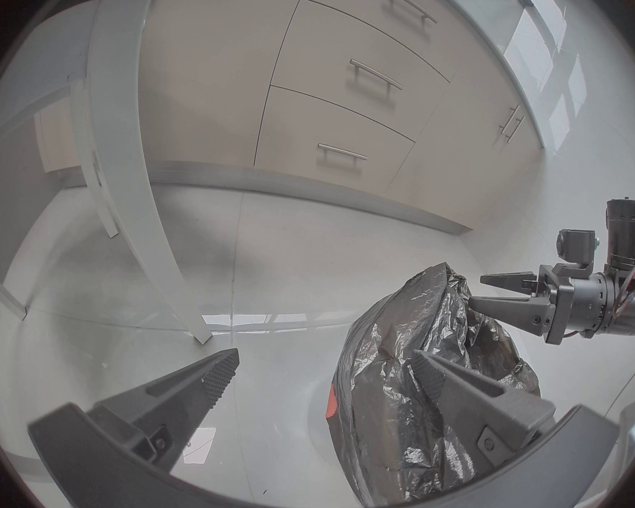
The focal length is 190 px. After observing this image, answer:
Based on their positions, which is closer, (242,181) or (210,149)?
(210,149)

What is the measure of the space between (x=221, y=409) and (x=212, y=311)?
174 mm

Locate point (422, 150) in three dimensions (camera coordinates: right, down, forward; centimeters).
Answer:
(34.6, -35.1, 52.0)

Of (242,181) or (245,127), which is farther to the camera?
(242,181)

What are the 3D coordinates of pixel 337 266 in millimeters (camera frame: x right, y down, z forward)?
(55, 33, 499)

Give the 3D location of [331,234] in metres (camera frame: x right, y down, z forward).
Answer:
(0.044, -0.061, 0.582)

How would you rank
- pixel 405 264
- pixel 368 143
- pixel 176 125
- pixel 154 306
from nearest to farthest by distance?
1. pixel 154 306
2. pixel 176 125
3. pixel 368 143
4. pixel 405 264

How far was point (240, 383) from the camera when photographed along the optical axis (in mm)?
249

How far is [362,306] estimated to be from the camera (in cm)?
43.5

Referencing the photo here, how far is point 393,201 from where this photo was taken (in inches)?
29.33

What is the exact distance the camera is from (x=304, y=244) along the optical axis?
514mm

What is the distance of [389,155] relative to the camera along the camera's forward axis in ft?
1.730

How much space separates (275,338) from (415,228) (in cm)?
82.8

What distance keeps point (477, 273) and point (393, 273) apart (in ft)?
2.333

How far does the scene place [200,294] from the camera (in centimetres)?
32.4

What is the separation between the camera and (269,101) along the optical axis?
1.185 feet

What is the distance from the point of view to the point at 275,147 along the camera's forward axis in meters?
0.455

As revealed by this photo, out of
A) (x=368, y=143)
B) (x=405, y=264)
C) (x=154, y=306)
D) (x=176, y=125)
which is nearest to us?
(x=154, y=306)

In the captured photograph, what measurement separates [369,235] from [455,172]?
45.3cm

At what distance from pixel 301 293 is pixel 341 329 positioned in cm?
11.8

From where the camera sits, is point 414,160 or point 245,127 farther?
point 414,160

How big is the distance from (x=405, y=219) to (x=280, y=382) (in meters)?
0.861

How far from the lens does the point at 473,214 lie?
82.2 cm
